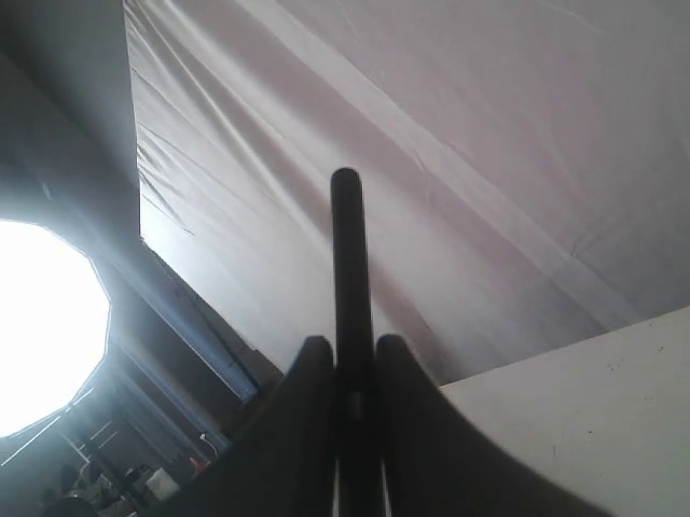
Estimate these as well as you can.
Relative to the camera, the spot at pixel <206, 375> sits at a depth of 3.4 m.
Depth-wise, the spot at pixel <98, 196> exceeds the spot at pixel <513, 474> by 2.8 m.
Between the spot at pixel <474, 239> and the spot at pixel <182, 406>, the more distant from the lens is the spot at pixel <182, 406>.
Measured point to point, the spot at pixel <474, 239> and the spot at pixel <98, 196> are 2.5 m apart.
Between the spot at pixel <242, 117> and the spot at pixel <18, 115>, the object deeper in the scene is the spot at pixel <18, 115>.
